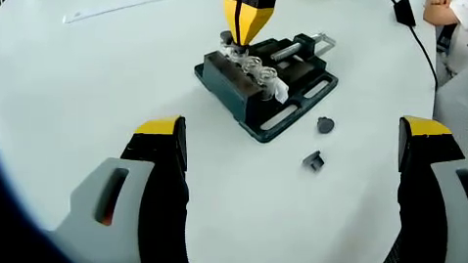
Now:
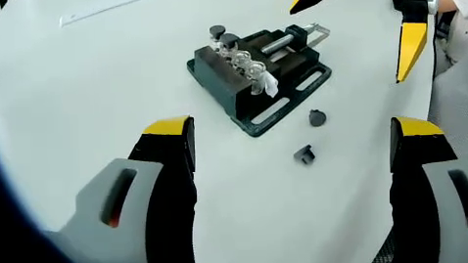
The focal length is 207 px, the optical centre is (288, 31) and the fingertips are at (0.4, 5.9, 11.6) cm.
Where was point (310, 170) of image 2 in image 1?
[319, 176]
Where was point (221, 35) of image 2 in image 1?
[232, 41]
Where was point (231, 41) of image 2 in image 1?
[242, 47]
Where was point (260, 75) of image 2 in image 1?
[271, 81]
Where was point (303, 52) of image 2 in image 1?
[310, 61]
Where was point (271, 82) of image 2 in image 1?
[282, 88]
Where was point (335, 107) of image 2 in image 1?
[342, 114]
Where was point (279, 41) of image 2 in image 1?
[287, 49]
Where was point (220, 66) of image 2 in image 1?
[231, 71]
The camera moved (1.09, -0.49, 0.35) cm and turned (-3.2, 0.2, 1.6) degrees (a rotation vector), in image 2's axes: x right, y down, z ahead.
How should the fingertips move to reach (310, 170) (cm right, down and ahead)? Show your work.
Match in image 1: (319, 176)
Lens distortion: too large to triangulate
Estimated depth ~ 15.8 cm
Right of the camera ~ 2.1 cm
Down from the camera ~ 12.8 cm
From the fingertips = (right, down, depth) - fingertips = (2.1, 12.8, 15.8) - (0.4, 5.9, 11.6) = (1.7, 6.9, 4.2) cm
Between the fingers? no
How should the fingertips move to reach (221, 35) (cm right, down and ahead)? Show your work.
Match in image 1: (232, 41)
Lens distortion: too large to triangulate
Estimated depth ~ 21.2 cm
Right of the camera ~ -7.1 cm
Down from the camera ~ 0.5 cm
From the fingertips = (right, down, depth) - fingertips = (-7.1, 0.5, 21.2) - (0.4, 5.9, 11.6) = (-7.5, -5.4, 9.6) cm
Between the fingers? no
